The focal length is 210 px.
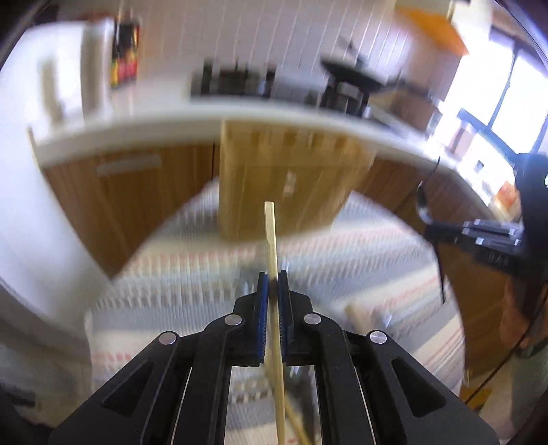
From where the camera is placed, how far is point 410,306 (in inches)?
10.92

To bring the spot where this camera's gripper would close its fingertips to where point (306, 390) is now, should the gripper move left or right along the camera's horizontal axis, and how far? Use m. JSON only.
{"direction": "right", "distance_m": 0.037}

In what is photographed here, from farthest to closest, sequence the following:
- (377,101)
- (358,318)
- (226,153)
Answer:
(377,101)
(358,318)
(226,153)

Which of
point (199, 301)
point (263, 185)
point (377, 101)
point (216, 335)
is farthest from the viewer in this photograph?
point (377, 101)

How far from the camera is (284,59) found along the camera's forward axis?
2.317ft

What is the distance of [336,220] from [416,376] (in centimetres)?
33.3

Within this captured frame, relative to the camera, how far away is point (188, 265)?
9.94 inches

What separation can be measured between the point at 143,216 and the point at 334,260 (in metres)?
0.412

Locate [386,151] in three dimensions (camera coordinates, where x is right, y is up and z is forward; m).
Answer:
(0.308, 0.206, 0.493)

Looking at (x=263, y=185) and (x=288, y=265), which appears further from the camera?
(x=288, y=265)

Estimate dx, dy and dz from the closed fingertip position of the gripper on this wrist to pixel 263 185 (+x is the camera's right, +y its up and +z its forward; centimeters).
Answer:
(-0.9, 7.4, 6.5)

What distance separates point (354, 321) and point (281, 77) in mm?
955

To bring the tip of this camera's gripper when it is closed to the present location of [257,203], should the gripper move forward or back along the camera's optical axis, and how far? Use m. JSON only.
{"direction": "forward", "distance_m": 0.086}

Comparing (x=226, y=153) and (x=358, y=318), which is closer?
(x=226, y=153)

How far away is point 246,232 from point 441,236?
0.720ft

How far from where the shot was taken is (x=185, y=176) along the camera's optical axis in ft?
1.247

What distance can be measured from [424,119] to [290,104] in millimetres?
931

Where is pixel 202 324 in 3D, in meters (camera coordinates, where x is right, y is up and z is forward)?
(-0.080, -0.109, 0.210)

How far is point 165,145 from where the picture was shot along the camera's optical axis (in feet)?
1.020

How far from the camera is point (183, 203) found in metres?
0.432

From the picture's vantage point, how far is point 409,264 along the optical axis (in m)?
0.334

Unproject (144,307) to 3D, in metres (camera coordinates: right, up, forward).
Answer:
(-0.153, -0.095, 0.202)

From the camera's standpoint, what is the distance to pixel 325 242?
1.066ft

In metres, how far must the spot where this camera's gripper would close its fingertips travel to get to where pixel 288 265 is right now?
0.158

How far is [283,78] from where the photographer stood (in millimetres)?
774

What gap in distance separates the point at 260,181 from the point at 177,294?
16.4cm
